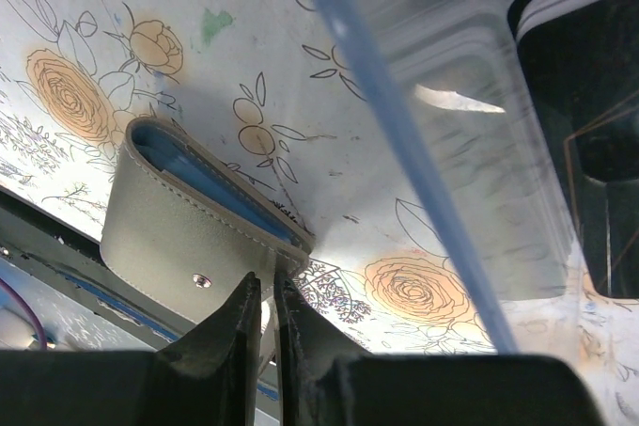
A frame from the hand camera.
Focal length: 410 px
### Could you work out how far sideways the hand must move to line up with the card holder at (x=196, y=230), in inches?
1.0 inches left

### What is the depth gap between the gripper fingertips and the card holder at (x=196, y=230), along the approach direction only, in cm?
about 1.2 centimetres

